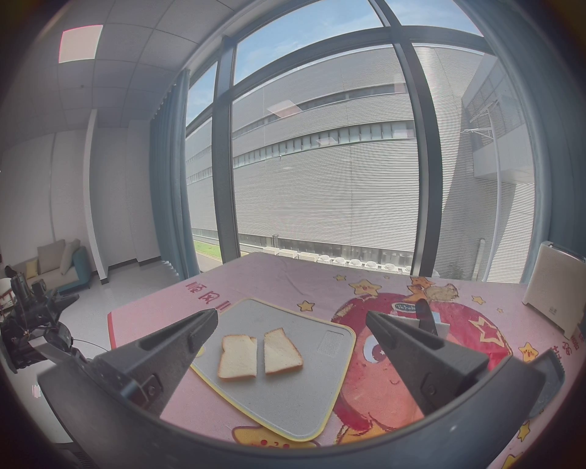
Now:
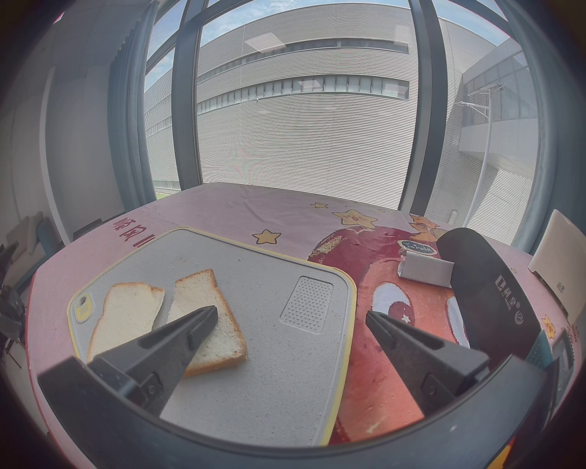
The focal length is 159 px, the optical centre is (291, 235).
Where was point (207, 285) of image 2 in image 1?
[281, 336]
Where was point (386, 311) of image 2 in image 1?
[370, 350]
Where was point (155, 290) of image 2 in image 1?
[252, 338]
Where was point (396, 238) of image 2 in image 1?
[392, 301]
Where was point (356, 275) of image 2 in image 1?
[358, 329]
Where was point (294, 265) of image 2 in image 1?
[323, 324]
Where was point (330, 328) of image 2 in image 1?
[340, 355]
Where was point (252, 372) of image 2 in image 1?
[306, 371]
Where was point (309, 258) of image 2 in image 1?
[332, 320]
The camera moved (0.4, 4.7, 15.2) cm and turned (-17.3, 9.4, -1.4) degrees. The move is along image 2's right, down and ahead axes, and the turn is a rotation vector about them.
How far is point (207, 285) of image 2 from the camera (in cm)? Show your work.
Match in image 1: (281, 336)
Lens distortion: too large to triangulate
Estimated depth: about 11.1 cm
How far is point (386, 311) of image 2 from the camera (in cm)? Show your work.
Match in image 1: (370, 350)
Lens distortion: too large to triangulate
Estimated depth: about 11.3 cm
